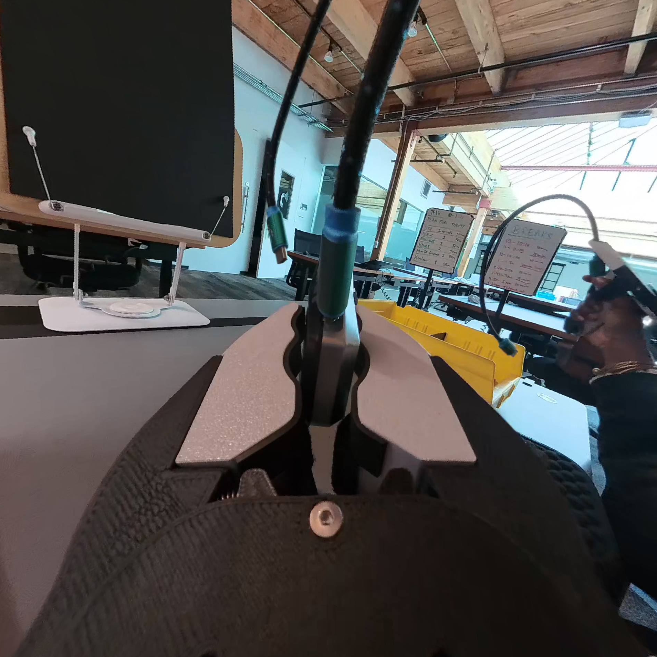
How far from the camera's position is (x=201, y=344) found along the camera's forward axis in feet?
1.452

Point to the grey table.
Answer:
(87, 391)

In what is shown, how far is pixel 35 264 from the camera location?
145.3 cm

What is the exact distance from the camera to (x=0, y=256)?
9.717 feet

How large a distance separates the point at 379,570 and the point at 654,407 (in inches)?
18.81

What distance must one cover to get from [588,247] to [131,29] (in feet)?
21.321

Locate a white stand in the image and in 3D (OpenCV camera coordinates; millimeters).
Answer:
[123, 314], at (-342, -23, 464)

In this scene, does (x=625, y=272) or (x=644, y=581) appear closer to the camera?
(x=644, y=581)

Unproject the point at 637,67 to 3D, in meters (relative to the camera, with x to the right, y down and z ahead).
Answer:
(3.141, -2.652, 2.816)

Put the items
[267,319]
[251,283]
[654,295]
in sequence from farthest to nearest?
[251,283] → [654,295] → [267,319]

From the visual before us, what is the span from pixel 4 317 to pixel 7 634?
426 millimetres

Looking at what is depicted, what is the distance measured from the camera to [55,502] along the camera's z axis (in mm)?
177

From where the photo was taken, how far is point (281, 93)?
14.887 ft

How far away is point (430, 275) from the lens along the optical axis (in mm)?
1631

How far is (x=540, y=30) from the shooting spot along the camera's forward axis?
2872 millimetres

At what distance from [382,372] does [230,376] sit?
0.155ft

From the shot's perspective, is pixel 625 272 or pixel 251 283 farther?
pixel 251 283

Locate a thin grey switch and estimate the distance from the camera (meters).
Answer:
(332, 373), 0.095 meters

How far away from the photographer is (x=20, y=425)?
8.84 inches

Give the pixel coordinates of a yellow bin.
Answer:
[445,341]

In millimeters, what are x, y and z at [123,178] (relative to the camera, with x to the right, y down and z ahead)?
(-303, -222, 412)
